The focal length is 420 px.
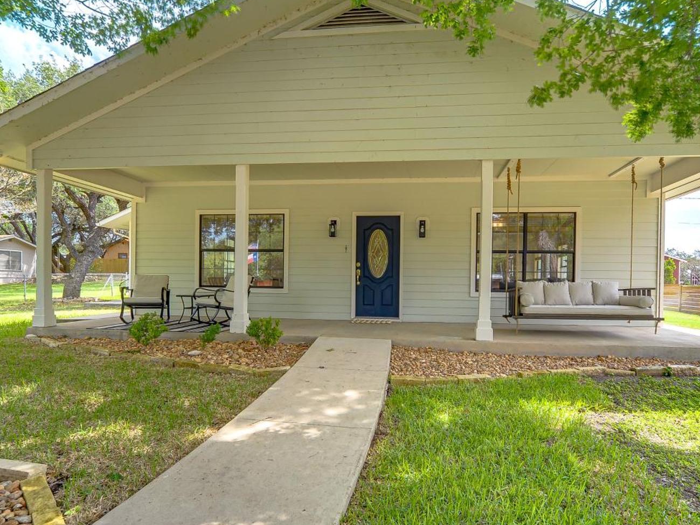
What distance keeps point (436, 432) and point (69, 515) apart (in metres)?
2.27

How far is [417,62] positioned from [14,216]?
2435cm

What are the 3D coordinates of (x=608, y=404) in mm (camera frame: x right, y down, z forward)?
(2466, 1357, 3790)

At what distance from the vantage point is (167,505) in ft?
6.78

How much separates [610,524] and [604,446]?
3.44ft

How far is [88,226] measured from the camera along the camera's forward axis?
15.9 meters

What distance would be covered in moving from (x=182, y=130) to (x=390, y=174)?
11.5ft

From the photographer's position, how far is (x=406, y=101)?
5.86m

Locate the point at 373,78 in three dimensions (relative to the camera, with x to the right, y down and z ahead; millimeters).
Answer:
(352, -2548, 5952)

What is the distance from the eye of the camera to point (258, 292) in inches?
329

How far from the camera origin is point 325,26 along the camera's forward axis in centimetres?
620

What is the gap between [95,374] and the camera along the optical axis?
4.65m

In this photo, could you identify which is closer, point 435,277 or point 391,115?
point 391,115

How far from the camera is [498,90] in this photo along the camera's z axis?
18.6 ft

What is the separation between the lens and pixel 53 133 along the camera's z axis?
663 cm

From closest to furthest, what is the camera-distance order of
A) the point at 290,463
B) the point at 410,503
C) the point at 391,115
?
the point at 410,503 < the point at 290,463 < the point at 391,115

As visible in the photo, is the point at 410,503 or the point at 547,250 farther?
the point at 547,250

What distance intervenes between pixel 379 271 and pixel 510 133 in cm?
346

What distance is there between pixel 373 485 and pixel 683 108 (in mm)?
3989

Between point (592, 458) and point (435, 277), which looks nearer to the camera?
point (592, 458)

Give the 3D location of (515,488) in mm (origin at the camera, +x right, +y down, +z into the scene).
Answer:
(935, 1274, 2235)

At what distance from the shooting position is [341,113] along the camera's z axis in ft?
19.7

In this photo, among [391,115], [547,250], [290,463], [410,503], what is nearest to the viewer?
[410,503]
